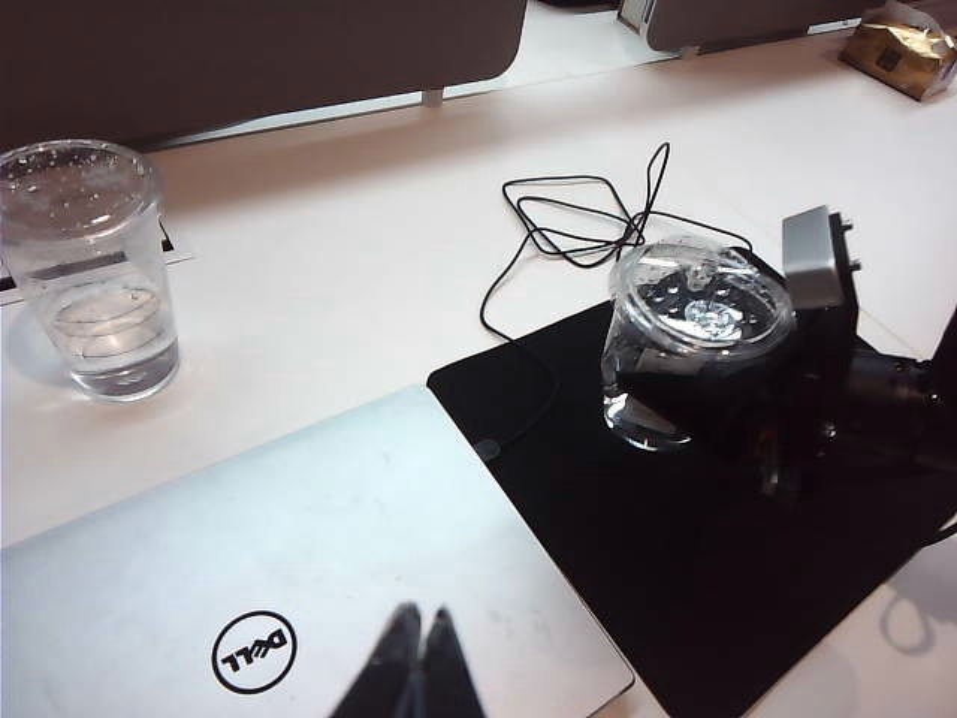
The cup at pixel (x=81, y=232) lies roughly 0.337 m from the fingertips.
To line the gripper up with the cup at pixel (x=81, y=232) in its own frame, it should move 0.202 m left and 0.032 m down.
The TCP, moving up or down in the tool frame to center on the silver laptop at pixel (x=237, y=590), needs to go 0.203 m down.
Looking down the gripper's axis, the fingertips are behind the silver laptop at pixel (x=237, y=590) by 0.192 m.
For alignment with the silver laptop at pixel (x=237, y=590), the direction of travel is left.
